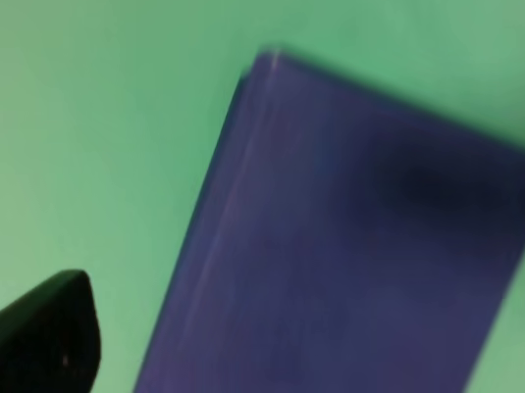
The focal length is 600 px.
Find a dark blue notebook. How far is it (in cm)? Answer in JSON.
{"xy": [363, 246], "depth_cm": 29.7}
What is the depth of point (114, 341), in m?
0.32
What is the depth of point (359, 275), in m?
0.30
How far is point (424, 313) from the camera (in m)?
0.30
